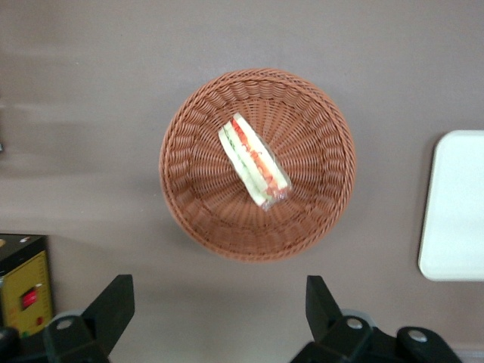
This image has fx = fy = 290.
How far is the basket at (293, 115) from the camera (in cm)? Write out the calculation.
Physical size ≈ 28.9 cm
Edges: (159, 165), (355, 165)
Size in pixels = 355 − 159 = 196 px
Distance = focal length × physical size / size in pixels = 290 × 28.9 / 196 = 42.8 cm
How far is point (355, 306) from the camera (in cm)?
54.7
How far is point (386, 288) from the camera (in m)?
0.540
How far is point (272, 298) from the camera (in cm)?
54.2
